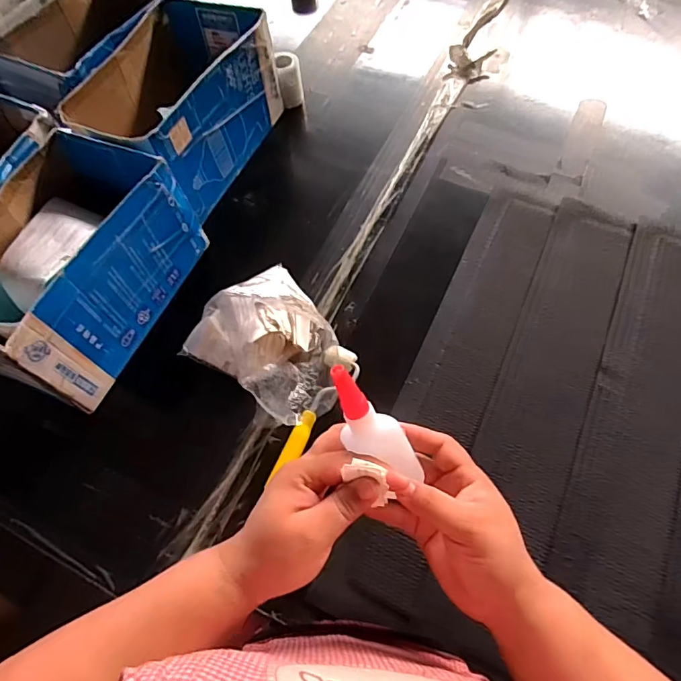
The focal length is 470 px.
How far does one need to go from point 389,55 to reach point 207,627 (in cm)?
87.5

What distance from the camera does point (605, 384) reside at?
0.512 metres

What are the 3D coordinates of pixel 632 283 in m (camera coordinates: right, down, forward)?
(0.352, -0.068, 0.566)

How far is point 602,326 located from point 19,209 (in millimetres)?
698

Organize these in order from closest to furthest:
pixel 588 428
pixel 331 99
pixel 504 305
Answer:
pixel 588 428
pixel 504 305
pixel 331 99

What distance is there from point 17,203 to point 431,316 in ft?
1.678

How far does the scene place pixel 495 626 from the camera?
327mm

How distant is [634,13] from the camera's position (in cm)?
82.2

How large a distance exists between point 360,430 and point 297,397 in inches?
8.02

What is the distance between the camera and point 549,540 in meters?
0.450

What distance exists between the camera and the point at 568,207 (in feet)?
2.062

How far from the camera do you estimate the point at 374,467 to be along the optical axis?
31.8 cm

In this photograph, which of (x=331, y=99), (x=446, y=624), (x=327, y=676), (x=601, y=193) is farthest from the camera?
(x=331, y=99)

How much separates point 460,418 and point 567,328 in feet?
0.563

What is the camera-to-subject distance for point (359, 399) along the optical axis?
32.1 centimetres

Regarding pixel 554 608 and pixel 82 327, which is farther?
pixel 82 327

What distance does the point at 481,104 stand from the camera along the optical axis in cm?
74.4

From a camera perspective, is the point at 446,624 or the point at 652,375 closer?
the point at 446,624

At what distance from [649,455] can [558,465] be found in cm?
8.7

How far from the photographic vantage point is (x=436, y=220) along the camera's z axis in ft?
2.117

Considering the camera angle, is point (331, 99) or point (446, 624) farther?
point (331, 99)

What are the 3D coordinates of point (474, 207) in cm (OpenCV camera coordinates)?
(18.4, -18.2, 64.6)

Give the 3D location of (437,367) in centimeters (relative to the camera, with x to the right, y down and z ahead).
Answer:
(11.2, 3.1, 54.1)
